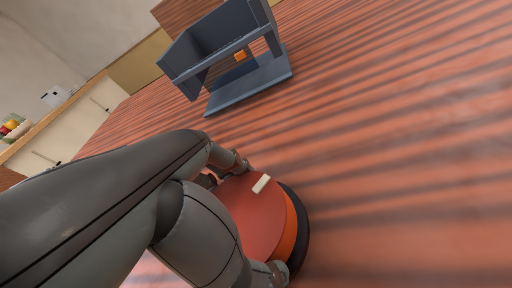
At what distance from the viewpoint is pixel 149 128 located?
2.050 feet

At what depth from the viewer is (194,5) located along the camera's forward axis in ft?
4.529

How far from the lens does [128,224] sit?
0.200 feet

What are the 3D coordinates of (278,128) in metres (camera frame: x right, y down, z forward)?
(0.036, -0.025, 0.316)

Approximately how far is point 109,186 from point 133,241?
0.019 metres

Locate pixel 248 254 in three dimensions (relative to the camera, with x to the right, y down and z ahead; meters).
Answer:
(-0.006, 0.091, 0.161)

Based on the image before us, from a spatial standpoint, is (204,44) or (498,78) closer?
(498,78)

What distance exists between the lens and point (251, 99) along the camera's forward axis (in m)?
0.420

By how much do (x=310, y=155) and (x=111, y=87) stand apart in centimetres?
338.9

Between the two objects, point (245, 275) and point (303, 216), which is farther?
point (303, 216)

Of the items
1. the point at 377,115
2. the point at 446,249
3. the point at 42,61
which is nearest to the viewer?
the point at 446,249

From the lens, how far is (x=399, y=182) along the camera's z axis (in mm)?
182

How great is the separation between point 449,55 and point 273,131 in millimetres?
243

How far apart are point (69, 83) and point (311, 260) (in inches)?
210.60

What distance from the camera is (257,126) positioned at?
347 millimetres

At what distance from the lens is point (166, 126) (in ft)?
1.848

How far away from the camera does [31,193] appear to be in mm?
52

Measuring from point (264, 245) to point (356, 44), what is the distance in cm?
37.5

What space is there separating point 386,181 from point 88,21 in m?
4.846

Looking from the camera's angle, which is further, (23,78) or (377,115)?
(23,78)

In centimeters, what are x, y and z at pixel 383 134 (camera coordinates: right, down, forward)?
(14.4, -1.1, 22.0)

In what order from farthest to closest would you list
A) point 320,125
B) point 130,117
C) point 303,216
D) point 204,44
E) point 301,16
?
1. point 130,117
2. point 301,16
3. point 204,44
4. point 320,125
5. point 303,216

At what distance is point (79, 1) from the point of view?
314.7 cm
